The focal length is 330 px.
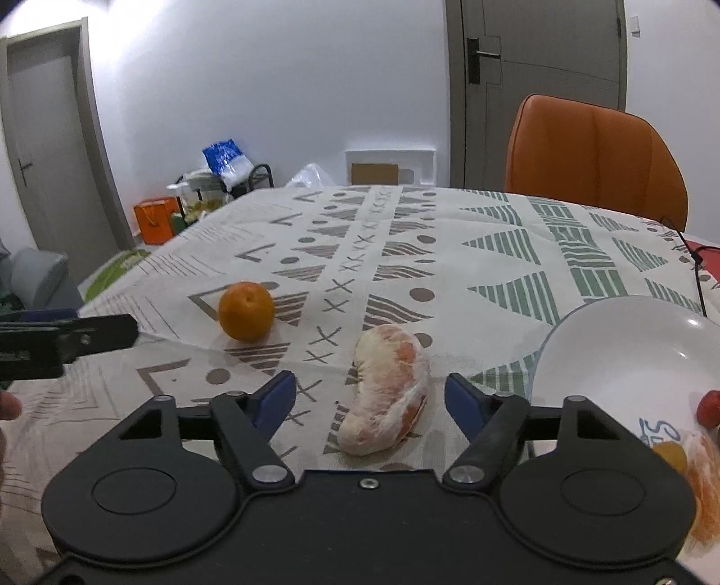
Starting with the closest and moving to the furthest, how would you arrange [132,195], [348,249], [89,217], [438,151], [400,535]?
[400,535], [348,249], [438,151], [89,217], [132,195]

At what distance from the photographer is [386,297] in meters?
0.250

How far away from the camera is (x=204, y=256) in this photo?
344 mm

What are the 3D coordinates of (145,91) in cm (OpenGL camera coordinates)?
(-153.0, 140.9, -158.8)

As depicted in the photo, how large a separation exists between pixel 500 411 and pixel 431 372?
11.3 cm

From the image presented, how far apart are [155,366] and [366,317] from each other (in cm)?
16.5

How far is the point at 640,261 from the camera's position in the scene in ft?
0.904

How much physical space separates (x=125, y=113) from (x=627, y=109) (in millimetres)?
3145

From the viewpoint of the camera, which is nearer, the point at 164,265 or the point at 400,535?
the point at 400,535

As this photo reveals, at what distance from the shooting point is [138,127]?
1.763 m

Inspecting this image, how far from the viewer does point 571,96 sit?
3.749ft

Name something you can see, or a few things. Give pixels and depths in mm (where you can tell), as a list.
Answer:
- patterned tablecloth (405, 252): 307 mm
- black cable (696, 256)
- orange chair (594, 153): 565 mm
- grey door (540, 90)
- glossy white plate (630, 351): 165 mm

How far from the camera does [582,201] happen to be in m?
0.596

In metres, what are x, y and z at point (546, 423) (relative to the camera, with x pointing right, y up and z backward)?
(0.051, -0.036, -0.081)

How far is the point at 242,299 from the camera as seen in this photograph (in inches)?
8.52

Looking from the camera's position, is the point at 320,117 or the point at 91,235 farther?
the point at 91,235

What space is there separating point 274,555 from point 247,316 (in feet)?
0.631

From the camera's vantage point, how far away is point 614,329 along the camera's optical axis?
168 mm
